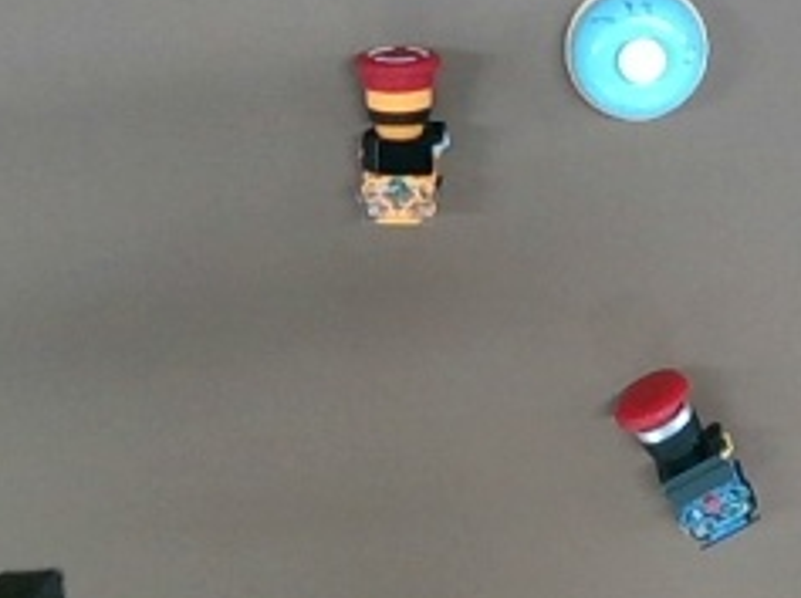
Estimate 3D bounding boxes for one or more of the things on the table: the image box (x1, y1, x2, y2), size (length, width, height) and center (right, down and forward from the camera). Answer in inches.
- toy figurine: [615, 368, 757, 547]; [3.1, 1.5, 1.3]; [5.4, 2.8, 24.5] in

